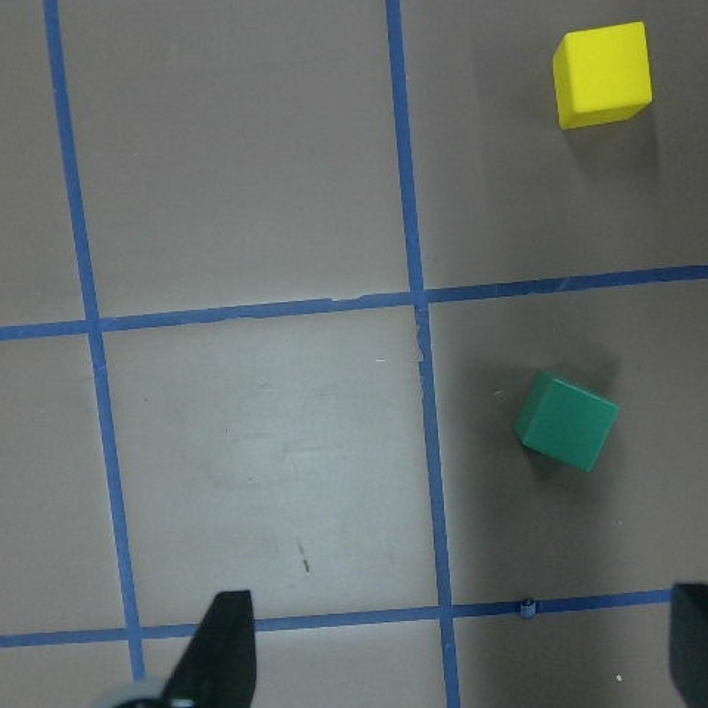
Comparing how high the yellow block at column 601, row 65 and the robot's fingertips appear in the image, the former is higher.
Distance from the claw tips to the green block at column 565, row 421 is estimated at 303 millimetres.
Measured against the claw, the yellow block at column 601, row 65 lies right.
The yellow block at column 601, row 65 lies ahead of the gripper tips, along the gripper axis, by 291 millimetres.
